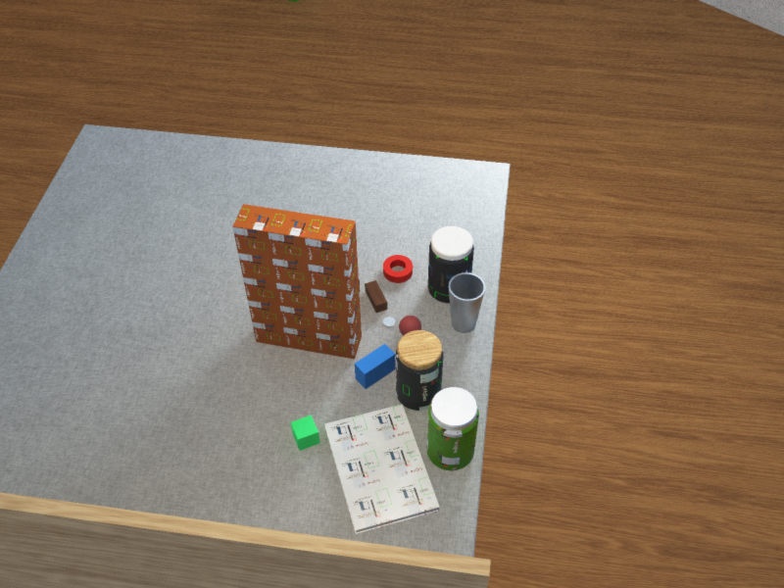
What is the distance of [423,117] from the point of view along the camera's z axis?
3.497 meters

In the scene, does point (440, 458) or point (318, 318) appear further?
point (318, 318)

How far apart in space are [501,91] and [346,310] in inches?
90.03

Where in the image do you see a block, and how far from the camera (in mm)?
(375, 296), 1719 mm

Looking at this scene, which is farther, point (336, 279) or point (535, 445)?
point (535, 445)

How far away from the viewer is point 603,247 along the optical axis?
3.037m

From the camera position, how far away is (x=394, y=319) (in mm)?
1708

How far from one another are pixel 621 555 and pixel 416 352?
1165mm

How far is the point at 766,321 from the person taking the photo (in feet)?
9.260

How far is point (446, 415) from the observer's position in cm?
140.5

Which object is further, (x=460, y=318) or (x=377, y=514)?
(x=460, y=318)

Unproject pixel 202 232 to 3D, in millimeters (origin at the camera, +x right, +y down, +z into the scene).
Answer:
(-399, -129, 1865)

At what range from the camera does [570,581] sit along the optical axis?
2278 millimetres

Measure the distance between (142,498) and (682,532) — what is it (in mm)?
1516

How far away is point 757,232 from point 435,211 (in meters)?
1.661

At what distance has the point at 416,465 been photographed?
4.885 ft

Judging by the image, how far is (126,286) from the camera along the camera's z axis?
5.805 feet

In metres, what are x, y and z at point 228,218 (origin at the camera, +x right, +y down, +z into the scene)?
(-0.348, -0.162, 1.893)
